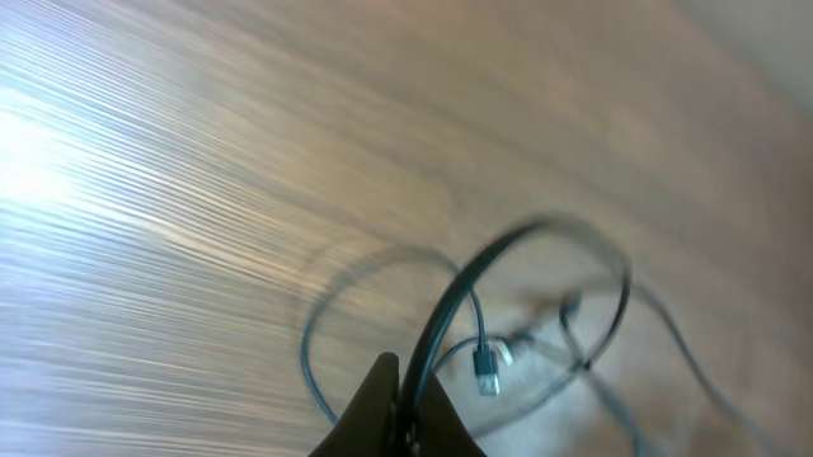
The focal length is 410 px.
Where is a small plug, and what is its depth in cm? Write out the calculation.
Pixel: (484, 354)
Opposite edges: (483, 347), (489, 395)
Size in the image = √((489 − 483)² + (395 − 347)²) = 48 px
Actual size ≈ 3.4 cm
Distance from the camera = focal length × actual size / size in the image = 410 × 3.4 / 48 = 29.0 cm
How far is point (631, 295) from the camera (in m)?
0.356
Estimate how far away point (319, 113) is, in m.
0.256
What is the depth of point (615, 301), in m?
0.347
